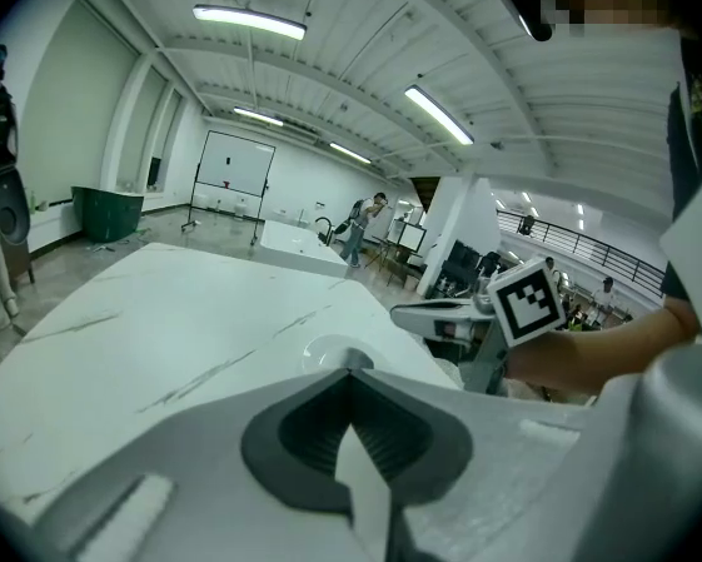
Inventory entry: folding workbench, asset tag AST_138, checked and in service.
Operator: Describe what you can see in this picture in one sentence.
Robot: A gripper is held over a white marble-patterned table in a large, bright room, with another gripper bearing a black-and-white square marker to the right and a few people in the background.
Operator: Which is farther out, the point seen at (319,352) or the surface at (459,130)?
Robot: surface at (459,130)
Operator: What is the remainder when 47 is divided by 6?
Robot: The remainder is 5.
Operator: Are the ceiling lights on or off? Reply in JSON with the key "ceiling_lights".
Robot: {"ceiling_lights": "on"}
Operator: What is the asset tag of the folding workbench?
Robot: The folding workbench's asset tag is AST_138.
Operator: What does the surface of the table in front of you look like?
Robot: It is a smooth white surface with grey, marble-like veins.
